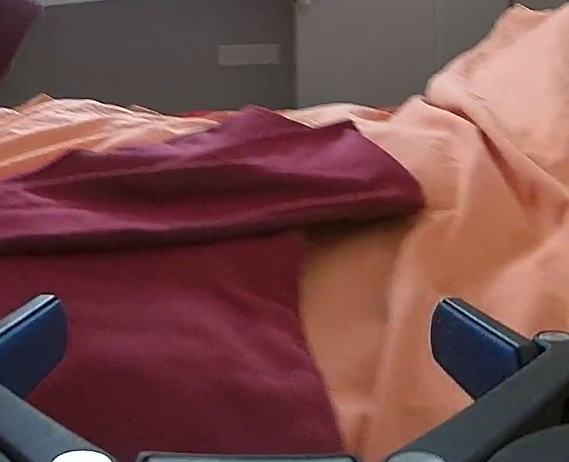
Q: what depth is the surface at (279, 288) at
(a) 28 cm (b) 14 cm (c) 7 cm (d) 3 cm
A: a
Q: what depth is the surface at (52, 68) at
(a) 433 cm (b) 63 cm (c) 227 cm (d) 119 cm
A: c
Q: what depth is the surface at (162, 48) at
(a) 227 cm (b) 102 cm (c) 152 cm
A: a
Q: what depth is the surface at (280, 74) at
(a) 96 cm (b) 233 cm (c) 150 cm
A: b
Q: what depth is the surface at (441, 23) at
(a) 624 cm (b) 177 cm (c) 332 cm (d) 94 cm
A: b
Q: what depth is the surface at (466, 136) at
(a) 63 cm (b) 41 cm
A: b
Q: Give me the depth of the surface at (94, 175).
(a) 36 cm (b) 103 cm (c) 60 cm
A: a
